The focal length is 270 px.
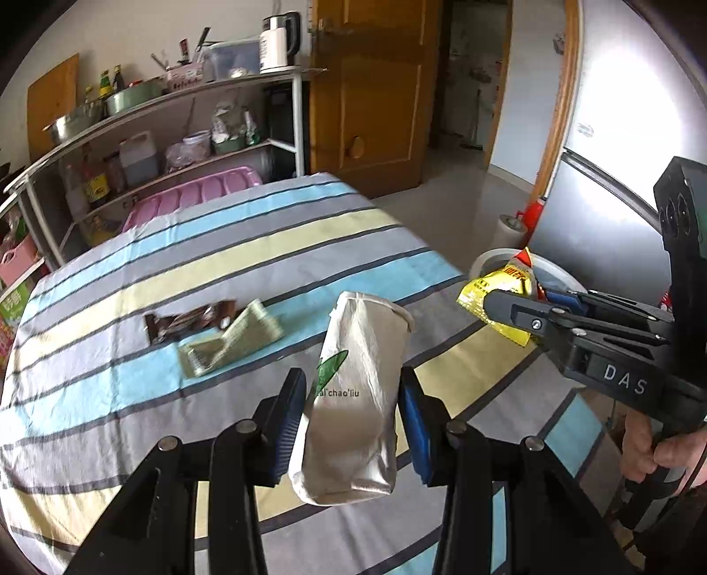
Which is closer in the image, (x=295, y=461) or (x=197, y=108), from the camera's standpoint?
(x=295, y=461)

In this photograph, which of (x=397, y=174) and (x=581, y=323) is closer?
(x=581, y=323)

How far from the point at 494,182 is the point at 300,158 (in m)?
1.812

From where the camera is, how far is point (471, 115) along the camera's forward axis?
2610 millimetres

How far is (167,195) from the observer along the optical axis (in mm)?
827

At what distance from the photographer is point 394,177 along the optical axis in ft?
4.705

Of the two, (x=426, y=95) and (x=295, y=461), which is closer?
(x=295, y=461)

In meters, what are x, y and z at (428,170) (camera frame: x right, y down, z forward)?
(0.630, -1.059, 1.912)

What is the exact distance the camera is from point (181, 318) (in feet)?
0.595

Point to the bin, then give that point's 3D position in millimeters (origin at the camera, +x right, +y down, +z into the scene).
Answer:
(486, 261), at (191, -59, 342)

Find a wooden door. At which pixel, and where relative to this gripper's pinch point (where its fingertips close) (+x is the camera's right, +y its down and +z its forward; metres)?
[371, 89], offset (0.104, -1.034, 0.843)

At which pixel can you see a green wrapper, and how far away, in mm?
[234, 341], 174 mm

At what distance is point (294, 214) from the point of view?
0.317 meters

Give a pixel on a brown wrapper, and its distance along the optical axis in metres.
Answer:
(190, 325), 0.187 metres

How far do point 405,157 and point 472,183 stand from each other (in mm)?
772

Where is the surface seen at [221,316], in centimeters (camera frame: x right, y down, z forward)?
(-9.7, 0.9, 19.0)

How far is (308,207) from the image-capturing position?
1.079ft

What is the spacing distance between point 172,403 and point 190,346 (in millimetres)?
44

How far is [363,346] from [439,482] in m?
0.057

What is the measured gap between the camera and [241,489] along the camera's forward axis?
1.92 inches

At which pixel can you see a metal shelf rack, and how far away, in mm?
(298, 121), 819 mm

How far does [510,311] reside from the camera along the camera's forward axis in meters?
0.130

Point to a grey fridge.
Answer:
(588, 212)
